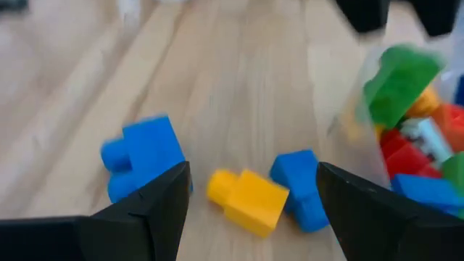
Suppose the image is mirrored top-to-bottom; is the green block at (411, 66) then positioned lower in it than the small blue block at (113, 151)? -> yes
To slide the green block at (411, 66) toward the centre of the photo, which side of it should I push, left or right? -> right
If a text caption were centered exactly between the small blue block at (113, 151) and the green block at (411, 66), on which side of the caption would the small blue block at (113, 151) be: left or right? -> left
If the gripper needs to retreat from the small blue block at (113, 151), does it go left or right from the camera's viewpoint? -> right
